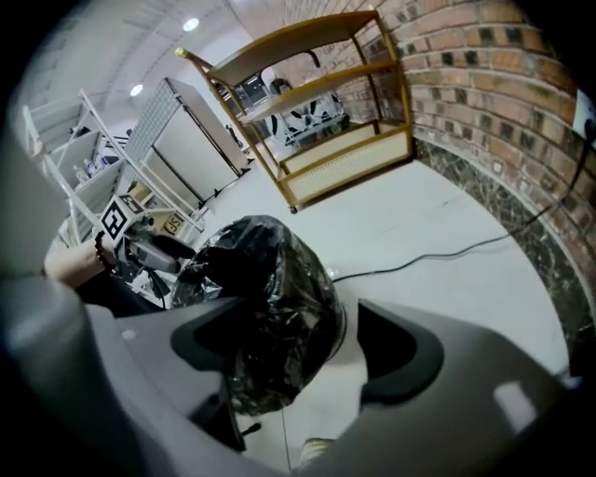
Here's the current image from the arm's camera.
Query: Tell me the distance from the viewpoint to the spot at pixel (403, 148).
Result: approx. 49.1 centimeters
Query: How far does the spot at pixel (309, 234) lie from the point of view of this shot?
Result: approx. 56.6 centimeters
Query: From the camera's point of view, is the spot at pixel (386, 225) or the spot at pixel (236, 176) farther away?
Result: the spot at pixel (236, 176)
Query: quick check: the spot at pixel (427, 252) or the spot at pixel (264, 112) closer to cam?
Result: the spot at pixel (427, 252)
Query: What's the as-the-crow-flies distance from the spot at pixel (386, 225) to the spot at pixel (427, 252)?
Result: approx. 15.3 centimeters
